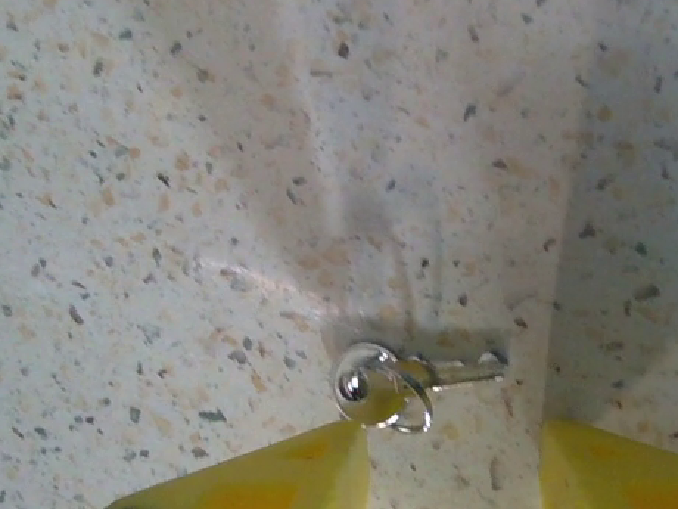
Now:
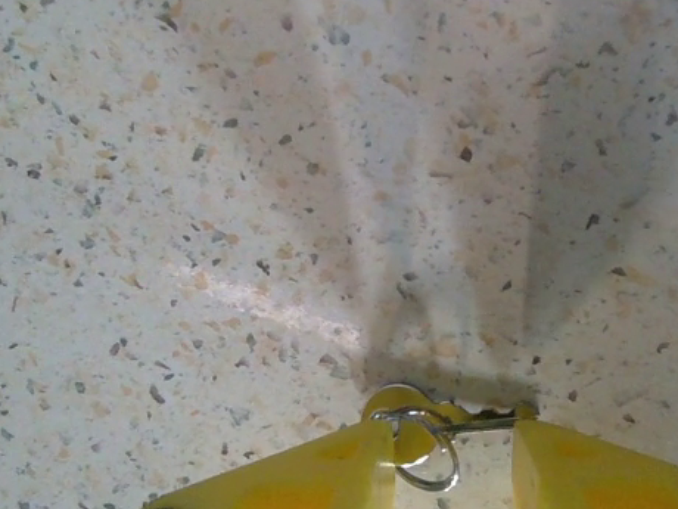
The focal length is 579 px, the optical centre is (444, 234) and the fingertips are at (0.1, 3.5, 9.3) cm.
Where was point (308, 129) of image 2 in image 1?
[198, 36]
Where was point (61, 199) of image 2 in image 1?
out of view
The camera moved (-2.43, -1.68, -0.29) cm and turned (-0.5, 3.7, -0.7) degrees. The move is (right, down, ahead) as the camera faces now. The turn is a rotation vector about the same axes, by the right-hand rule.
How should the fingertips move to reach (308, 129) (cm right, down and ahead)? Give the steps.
Same point in image 1: (198, 36)
Lens distortion: small
With the camera's turn undone = (198, 36) rotated by (0.5, -3.7, 0.7) degrees = (154, 21)
Disparity in x = 154 - 308 = -154 px
Pixels from centre = 154 - 444 = -290 px
Depth = (focal length * move right - pixels from centre * move ahead) / disparity = (579 * (-2.43) - (-290) * (-0.29)) / (-154) = (-1406.97 - 84.1) / (-154) = -1491.07 / (-154) = 9.7 cm
Right of the camera = (x - centre x) * depth / focal length = (308 - 444) * 9.7 / 579 = -2.3 cm
Down from the camera = (y - centre y) * depth / focal length = (129 - 234) * 9.7 / 579 = -1.8 cm
From the fingertips = (right, down, depth) - fingertips = (-2.3, -1.8, 9.7) - (0.1, 3.5, 9.3) = (-2.4, -5.3, 0.4) cm
Would closing now pinch that exact spot? no
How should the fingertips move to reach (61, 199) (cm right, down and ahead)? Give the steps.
Same point in image 1: out of view, so can't triangulate
Depth by eye: about 10.5 cm
Right of the camera = (x - centre x) * depth / focal length = (61 - 444) * 10.5 / 579 = -6.9 cm
Down from the camera = (y - centre y) * depth / focal length = (199 - 234) * 10.5 / 579 = -0.6 cm
From the fingertips = (right, down, depth) - fingertips = (-6.9, -0.6, 10.5) - (0.1, 3.5, 9.3) = (-7.0, -4.1, 1.2) cm
Would closing now pinch that exact spot? no
